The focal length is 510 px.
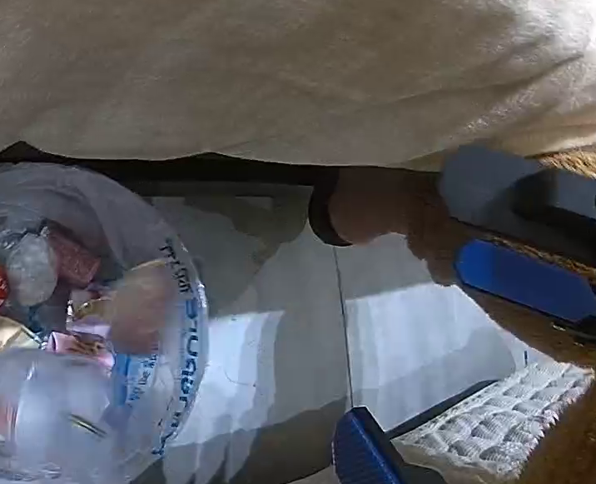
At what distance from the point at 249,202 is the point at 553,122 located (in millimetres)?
402

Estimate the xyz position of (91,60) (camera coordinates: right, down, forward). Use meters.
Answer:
(-0.056, -0.053, 0.131)

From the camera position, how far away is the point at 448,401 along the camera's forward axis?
2.589 ft

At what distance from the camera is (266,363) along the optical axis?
0.595m

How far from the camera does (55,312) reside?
43.4 cm

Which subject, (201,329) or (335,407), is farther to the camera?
(335,407)

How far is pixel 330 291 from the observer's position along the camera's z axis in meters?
0.672

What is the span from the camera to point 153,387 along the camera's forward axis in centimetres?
40.9

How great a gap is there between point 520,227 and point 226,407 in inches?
19.76

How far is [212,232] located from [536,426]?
463 millimetres

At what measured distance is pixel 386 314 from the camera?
72.9cm

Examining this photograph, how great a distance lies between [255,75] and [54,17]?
75 mm

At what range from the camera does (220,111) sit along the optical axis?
0.189 metres

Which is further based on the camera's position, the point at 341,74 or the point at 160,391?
the point at 160,391

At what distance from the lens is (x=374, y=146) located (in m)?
0.257

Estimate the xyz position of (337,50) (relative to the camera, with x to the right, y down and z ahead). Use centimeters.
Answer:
(1.6, -6.3, 16.4)

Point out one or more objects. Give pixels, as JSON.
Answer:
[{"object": "clear plastic bag", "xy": [44, 336]}]

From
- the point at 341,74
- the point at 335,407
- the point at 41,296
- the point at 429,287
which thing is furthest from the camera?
the point at 429,287
